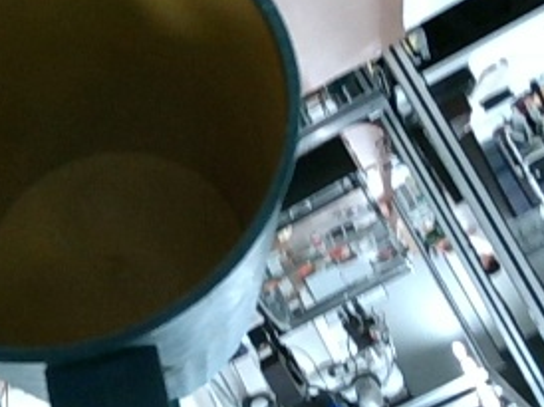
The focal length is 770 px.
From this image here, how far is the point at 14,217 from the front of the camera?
0.20 metres

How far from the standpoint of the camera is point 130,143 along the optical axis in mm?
200

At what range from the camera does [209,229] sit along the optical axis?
0.658 feet

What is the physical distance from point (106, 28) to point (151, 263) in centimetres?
6.7

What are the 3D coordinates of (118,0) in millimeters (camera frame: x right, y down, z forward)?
(-30, -40, 148)

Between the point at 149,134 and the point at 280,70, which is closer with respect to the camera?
the point at 280,70

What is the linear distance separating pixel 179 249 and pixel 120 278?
1.7 cm

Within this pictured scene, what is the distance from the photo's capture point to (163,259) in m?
0.20

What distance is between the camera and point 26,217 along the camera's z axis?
0.20m

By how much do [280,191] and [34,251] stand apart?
105 millimetres

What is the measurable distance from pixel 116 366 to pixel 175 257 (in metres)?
0.09

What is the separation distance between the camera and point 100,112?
18.6cm

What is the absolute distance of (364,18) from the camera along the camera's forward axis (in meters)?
1.42

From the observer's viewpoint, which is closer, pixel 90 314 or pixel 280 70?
pixel 280 70

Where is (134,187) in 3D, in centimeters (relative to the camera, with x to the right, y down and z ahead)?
(-3.7, -0.4, 20.4)

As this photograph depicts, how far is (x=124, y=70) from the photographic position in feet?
0.56

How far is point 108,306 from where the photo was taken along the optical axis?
196 mm

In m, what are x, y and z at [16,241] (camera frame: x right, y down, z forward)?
(-0.068, 0.010, 0.199)

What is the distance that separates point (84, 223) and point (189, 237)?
2.9 cm

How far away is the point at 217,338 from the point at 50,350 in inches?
1.60
